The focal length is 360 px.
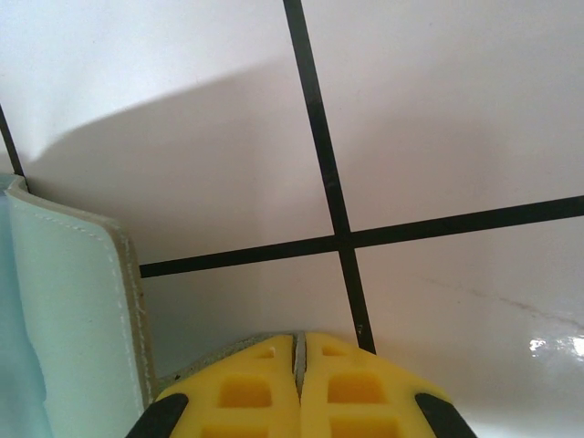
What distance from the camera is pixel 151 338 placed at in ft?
0.37

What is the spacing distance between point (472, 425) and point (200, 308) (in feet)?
0.25

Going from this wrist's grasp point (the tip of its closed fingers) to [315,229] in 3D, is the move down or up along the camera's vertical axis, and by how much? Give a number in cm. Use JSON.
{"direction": "up", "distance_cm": 3.3}

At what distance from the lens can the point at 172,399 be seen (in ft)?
0.20

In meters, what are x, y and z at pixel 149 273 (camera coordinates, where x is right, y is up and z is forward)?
(-0.042, -0.015, 0.107)

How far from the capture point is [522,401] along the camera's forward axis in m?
0.08

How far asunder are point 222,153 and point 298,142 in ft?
0.07

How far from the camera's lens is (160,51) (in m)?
0.09

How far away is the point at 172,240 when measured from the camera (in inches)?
3.99

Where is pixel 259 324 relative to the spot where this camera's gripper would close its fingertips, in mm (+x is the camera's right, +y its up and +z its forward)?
(-11, 7, 5)

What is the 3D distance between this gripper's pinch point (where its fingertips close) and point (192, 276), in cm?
3.7

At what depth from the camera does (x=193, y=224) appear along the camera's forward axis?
0.321ft

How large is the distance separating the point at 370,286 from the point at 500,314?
28 millimetres

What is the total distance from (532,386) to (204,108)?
100 millimetres

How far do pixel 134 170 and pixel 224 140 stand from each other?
0.03 meters

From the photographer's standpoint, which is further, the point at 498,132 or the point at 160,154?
the point at 160,154

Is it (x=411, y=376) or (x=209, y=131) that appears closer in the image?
(x=411, y=376)

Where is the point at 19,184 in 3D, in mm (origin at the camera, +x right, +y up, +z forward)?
(-84, 12, 110)

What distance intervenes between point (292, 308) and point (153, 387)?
3.8 centimetres

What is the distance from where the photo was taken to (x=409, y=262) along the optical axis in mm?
82

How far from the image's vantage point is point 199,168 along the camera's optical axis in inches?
3.69

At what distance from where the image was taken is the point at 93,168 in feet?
0.34

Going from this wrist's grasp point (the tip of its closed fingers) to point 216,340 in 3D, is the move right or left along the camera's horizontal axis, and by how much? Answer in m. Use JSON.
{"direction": "left", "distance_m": 0.024}

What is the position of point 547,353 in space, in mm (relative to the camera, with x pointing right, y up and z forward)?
(55, -28, 77)
